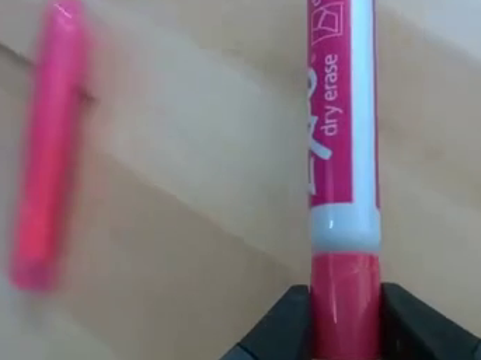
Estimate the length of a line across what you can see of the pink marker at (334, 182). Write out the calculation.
Actual size ≈ 1.6 cm
Opposite edges: (309, 183), (377, 181)
Size in pixels = √((377 - 309)² + (183 - 181)²) = 68 px
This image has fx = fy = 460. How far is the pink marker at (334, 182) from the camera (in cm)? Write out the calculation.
Distance from the camera = focal length × actual size / size in pixels = 460 × 1.6 / 68 = 10.8 cm
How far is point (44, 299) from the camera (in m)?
0.128
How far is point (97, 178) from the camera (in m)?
0.136
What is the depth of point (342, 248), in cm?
9.9
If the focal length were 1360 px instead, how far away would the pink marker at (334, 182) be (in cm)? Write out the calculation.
Distance from the camera = focal length × actual size / size in pixels = 1360 × 1.6 / 68 = 32.0 cm
